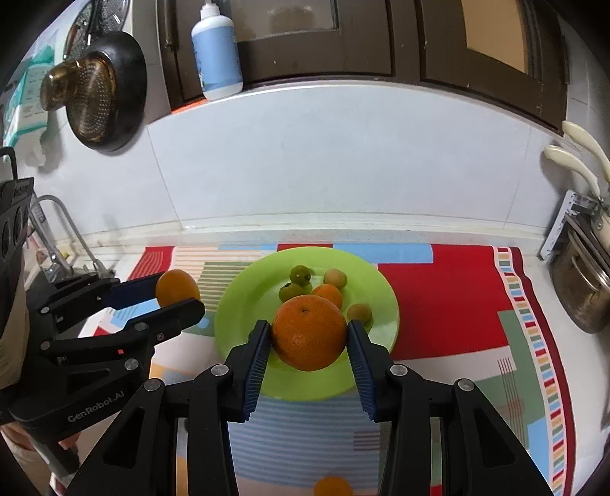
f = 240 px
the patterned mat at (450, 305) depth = 268 mm
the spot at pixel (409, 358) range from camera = 228 mm
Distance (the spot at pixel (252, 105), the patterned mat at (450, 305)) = 363 mm
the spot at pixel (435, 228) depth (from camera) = 324 mm
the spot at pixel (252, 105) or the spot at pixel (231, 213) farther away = the spot at pixel (231, 213)
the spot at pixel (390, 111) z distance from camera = 230 mm
